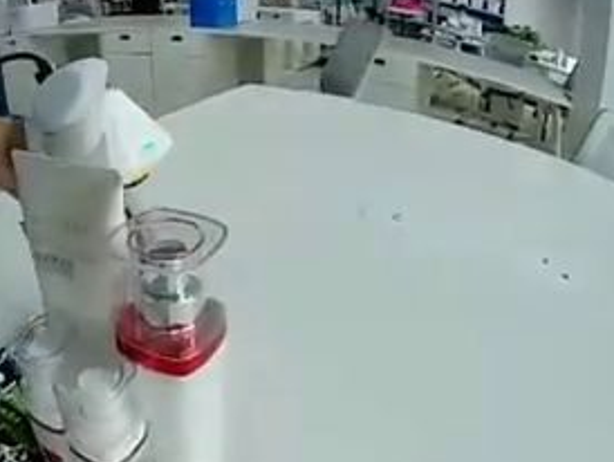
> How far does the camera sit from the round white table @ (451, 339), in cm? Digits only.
38.1
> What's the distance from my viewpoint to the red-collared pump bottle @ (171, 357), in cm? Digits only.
16.0
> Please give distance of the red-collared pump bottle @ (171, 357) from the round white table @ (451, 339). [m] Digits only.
0.284
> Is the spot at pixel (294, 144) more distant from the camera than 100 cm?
no
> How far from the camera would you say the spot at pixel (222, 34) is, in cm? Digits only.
243.7
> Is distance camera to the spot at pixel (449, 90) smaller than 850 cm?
yes
